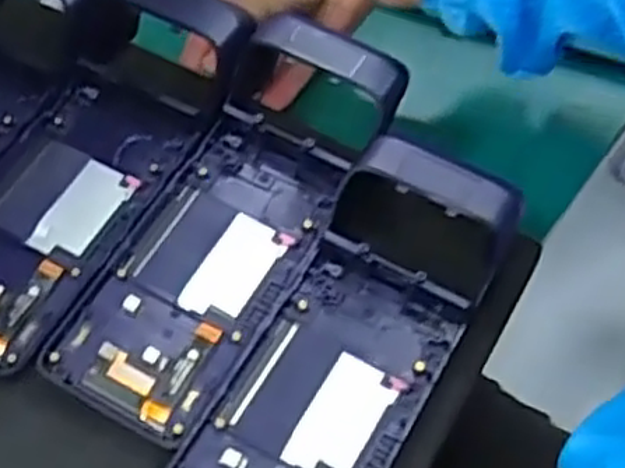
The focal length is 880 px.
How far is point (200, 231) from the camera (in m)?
0.400
